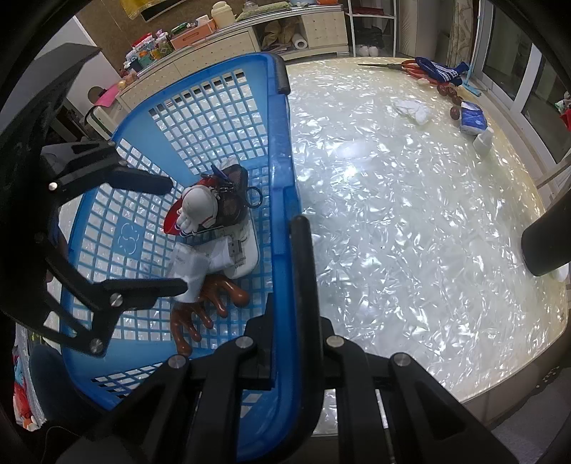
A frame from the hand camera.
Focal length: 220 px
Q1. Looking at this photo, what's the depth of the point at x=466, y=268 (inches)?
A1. 7.0 inches

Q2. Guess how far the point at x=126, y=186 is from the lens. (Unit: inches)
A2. 5.1 inches

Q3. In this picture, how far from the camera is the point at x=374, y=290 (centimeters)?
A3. 19.6 centimeters

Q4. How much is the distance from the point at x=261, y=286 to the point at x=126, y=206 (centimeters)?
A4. 16.4 centimeters

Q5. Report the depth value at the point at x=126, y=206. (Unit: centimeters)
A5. 17.6 centimeters

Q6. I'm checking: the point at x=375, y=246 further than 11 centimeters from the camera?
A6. yes

